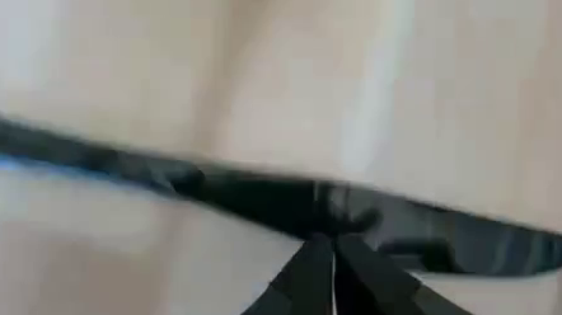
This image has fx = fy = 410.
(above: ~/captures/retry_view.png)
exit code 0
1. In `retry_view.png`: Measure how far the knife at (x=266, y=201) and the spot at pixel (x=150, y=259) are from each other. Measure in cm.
~3.6 cm
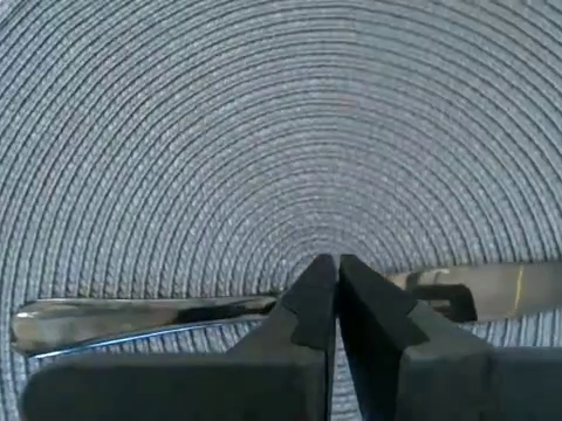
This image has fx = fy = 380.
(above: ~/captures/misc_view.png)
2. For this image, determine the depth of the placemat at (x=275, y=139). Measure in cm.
~14.8 cm
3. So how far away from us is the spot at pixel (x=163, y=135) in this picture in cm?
~15.3 cm
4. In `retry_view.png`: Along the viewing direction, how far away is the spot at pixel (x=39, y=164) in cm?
~11.5 cm
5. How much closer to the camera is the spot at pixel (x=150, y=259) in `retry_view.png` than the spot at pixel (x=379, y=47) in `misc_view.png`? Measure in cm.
3.8 cm
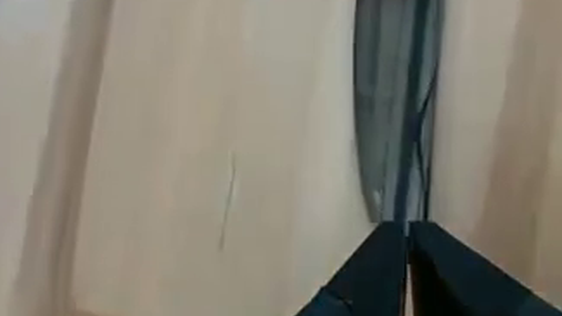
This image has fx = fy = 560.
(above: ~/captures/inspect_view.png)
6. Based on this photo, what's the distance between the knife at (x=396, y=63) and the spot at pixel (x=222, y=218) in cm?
~5.7 cm
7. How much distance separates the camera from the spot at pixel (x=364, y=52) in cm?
~12.9 cm
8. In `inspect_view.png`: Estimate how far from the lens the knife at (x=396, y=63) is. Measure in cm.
~12.6 cm
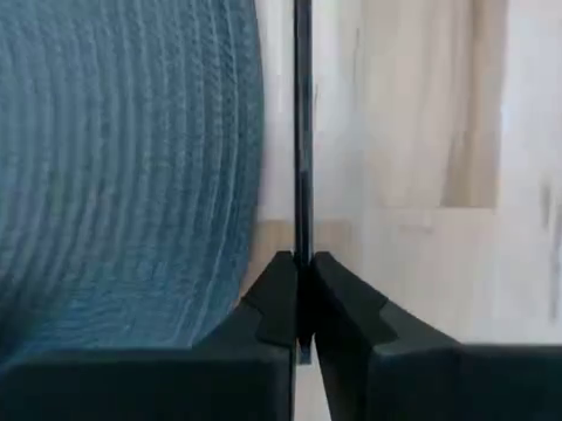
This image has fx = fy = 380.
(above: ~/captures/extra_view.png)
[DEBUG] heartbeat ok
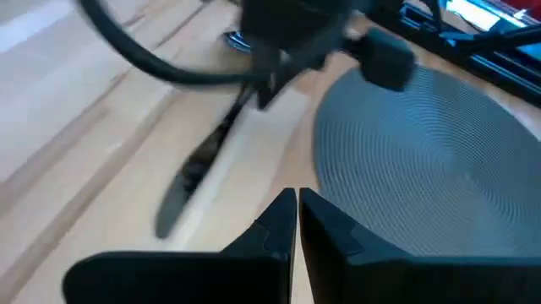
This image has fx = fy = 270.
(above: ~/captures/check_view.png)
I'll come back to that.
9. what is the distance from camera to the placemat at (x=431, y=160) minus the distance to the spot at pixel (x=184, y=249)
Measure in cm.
~11.0 cm
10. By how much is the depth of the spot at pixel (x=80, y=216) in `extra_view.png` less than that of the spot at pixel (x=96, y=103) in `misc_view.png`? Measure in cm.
3.7 cm
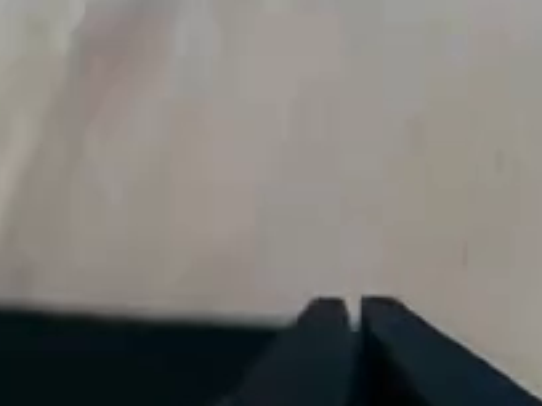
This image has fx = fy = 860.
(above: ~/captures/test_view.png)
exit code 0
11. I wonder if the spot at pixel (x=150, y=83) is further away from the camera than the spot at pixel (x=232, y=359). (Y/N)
Y
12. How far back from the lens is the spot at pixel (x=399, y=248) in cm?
~17.3 cm
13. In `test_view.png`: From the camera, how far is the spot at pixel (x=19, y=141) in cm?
~19.0 cm
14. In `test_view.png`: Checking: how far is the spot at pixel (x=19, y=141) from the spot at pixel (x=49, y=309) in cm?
~4.0 cm
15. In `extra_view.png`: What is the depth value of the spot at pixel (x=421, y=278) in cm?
~12.7 cm
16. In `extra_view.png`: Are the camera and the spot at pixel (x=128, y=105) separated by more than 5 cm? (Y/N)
Y
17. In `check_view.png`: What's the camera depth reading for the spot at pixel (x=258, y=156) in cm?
~25.7 cm
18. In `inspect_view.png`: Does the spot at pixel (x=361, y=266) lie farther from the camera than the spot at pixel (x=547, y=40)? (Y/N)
N
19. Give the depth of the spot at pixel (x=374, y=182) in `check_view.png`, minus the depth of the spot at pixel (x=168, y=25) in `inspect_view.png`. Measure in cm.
12.1 cm
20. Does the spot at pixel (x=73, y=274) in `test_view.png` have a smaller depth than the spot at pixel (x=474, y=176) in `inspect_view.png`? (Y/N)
N
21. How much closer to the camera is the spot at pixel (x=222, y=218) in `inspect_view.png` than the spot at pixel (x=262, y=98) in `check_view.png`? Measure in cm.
11.7 cm
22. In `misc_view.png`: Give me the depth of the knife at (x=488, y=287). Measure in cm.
~13.1 cm
